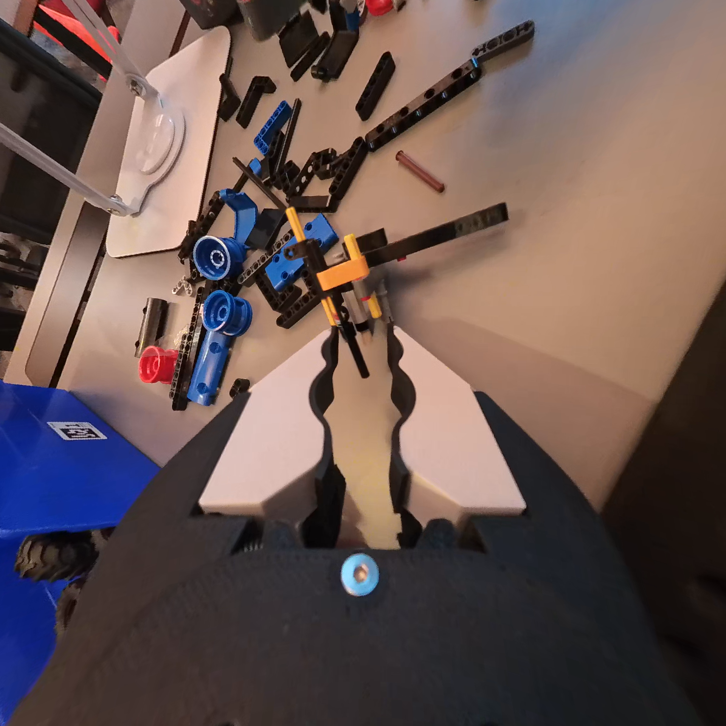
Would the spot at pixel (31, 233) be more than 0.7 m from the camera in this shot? Yes.
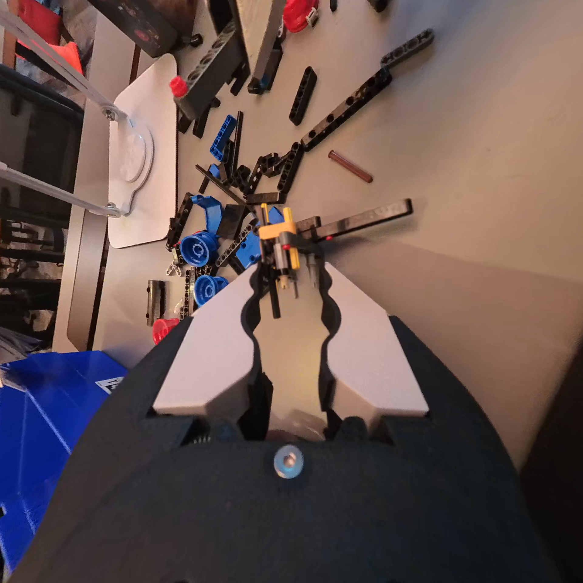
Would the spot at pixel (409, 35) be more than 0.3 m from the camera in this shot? No.
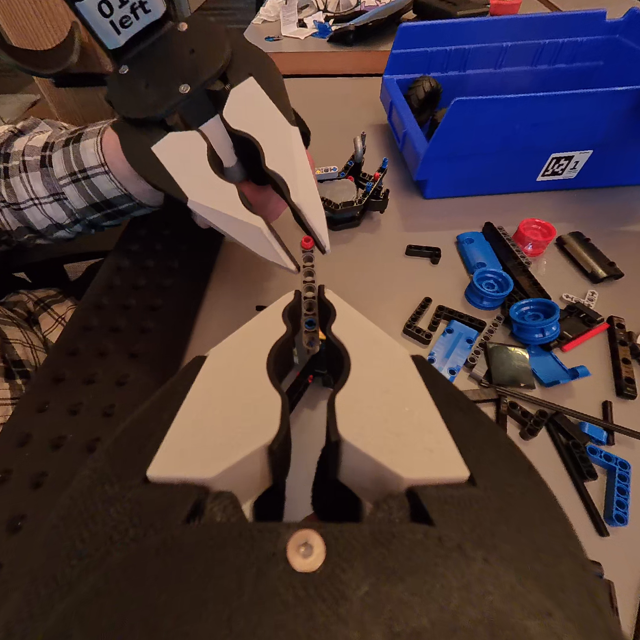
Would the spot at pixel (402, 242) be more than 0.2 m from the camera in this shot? Yes.
